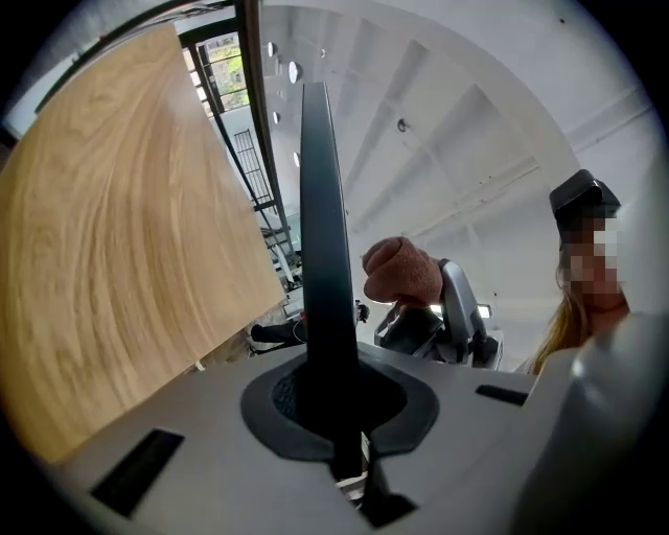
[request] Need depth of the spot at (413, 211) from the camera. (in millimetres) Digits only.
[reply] 3200
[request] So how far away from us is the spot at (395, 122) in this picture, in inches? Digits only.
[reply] 99.7
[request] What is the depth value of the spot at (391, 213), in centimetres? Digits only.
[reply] 394.4
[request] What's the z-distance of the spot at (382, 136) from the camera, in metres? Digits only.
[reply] 3.055
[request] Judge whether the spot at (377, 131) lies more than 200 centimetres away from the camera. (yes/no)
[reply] Yes.
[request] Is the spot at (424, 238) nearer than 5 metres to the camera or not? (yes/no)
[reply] Yes.
